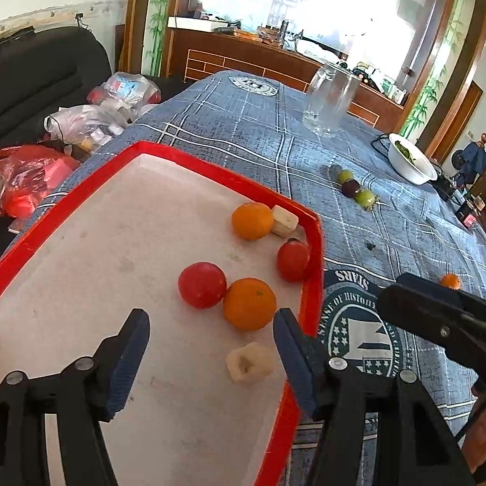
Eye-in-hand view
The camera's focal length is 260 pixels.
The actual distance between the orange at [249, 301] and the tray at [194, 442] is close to 9cm.
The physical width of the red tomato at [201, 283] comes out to 3cm.
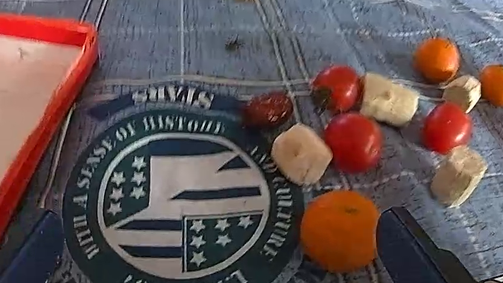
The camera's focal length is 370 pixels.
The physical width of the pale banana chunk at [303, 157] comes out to 3cm.
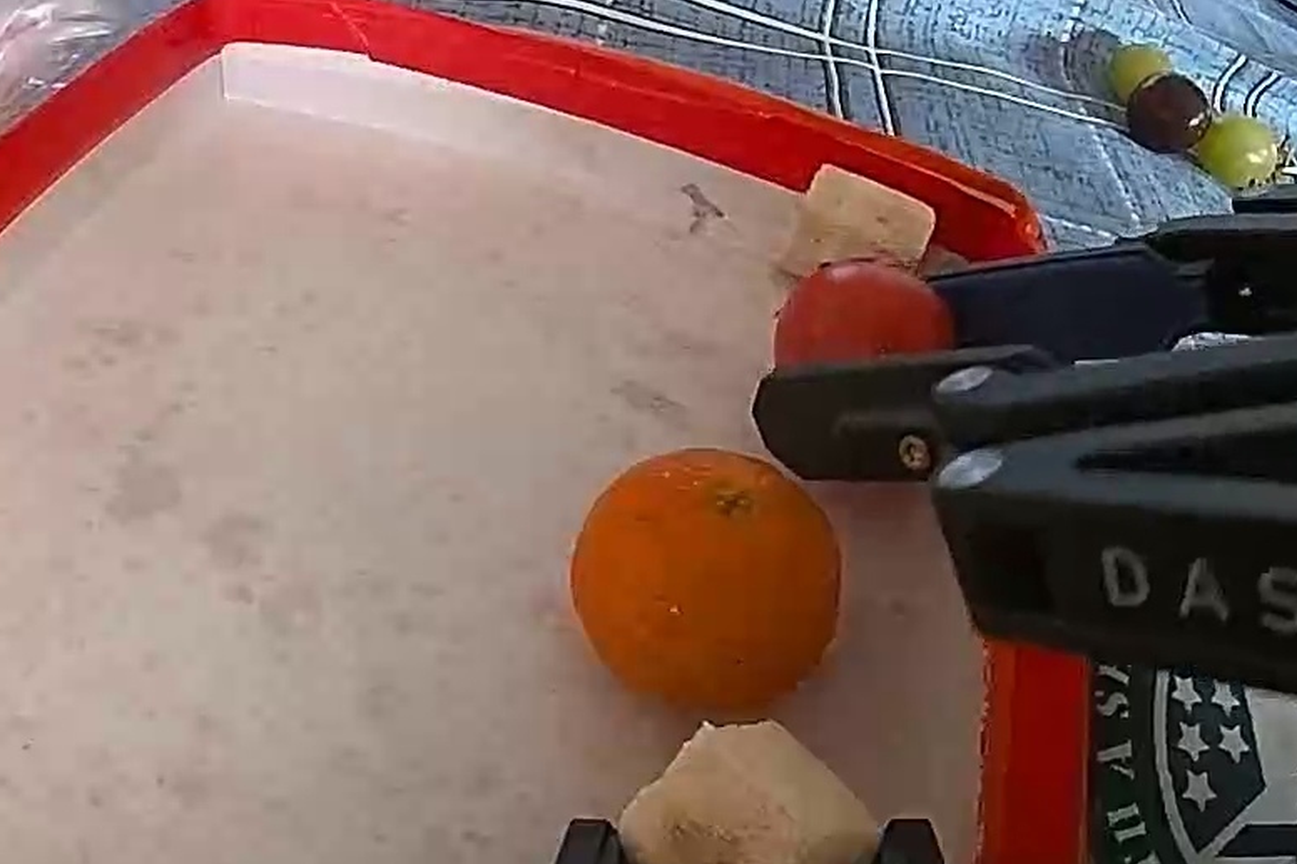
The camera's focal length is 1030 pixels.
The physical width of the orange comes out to 3cm.
